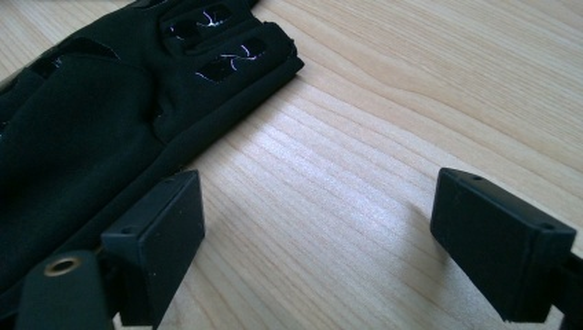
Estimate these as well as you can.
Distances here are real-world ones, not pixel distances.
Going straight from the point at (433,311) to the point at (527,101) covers 102 mm.
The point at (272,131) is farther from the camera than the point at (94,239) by 33 mm.
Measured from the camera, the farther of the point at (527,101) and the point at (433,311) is the point at (527,101).
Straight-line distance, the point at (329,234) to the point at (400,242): 24 mm.
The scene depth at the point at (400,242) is 101 mm.
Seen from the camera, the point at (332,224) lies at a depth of 104 mm.
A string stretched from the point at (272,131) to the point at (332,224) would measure 45 mm.
